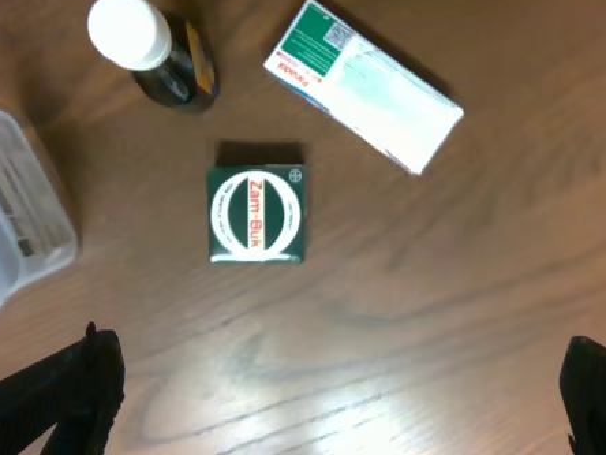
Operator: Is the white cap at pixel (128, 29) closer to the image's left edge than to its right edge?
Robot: yes
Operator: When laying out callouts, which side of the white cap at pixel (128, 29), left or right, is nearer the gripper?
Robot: right
